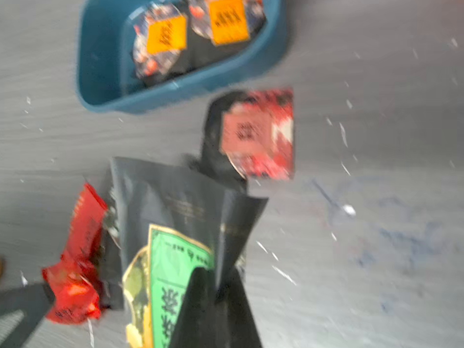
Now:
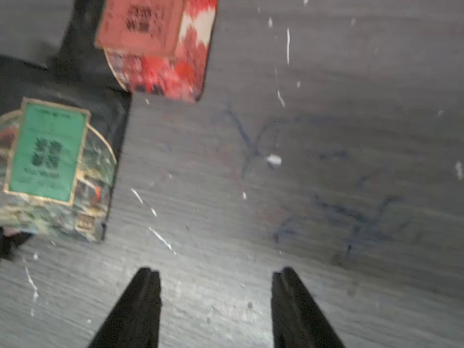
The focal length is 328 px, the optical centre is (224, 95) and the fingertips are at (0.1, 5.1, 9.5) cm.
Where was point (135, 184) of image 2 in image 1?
[259, 239]
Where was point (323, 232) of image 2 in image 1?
[392, 254]
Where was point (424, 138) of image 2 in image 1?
[446, 182]
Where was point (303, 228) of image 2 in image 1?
[377, 253]
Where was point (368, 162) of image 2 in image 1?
[411, 203]
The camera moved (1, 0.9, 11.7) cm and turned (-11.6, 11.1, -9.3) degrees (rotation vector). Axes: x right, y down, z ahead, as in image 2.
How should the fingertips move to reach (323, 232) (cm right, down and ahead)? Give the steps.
Match in image 1: (392, 254)
Lens distortion: small, but non-square pixels can throw off triangulation
Estimated depth ≈ 15.7 cm
Right of the camera ≈ 4.7 cm
Down from the camera ≈ 6.1 cm
From the fingertips = (right, down, depth) − fingertips = (4.7, 6.1, 15.7) − (0.1, 5.1, 9.5) = (4.6, 1.0, 6.2) cm
Between the fingers? no
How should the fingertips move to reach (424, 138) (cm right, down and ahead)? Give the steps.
Match in image 1: (446, 182)
Lens distortion: small
Without the rotation = (446, 182) rotated by (11.6, -11.1, 9.3) degrees = (348, 134)
Disparity in x = 348 − 424 = -76 px
Pixels from centre = 348 − 224 = 124 px
Depth = (focal length × move right − pixels from centre × move ahead) ÷ disparity = (328 × 1 − 124 × 11.7) ÷ (-76) = (328 − 1450.8) ÷ (-76) = -1122.8 ÷ (-76) = 14.8 cm
Right of the camera = (x − centre x) × depth ÷ focal length = (424 − 224) × 14.8 ÷ 328 = 9.0 cm
Down from the camera = (y − centre y) × depth ÷ focal length = (138 − 95) × 14.8 ÷ 328 = 1.9 cm
From the fingertips = (right, down, depth) − fingertips = (9.0, 1.9, 14.8) − (0.1, 5.1, 9.5) = (8.9, -3.2, 5.3) cm
Between the fingers? no
